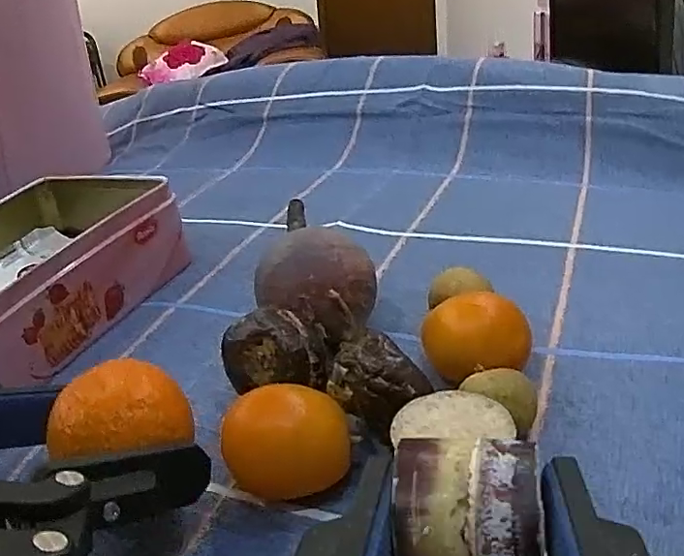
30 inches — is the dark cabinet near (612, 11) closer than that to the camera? No.
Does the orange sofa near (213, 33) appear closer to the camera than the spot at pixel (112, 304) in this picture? No.
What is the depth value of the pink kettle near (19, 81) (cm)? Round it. 48
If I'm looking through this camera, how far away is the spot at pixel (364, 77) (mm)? 480
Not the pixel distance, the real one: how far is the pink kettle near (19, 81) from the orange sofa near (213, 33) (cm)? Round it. 359
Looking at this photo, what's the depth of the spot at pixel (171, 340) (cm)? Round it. 26
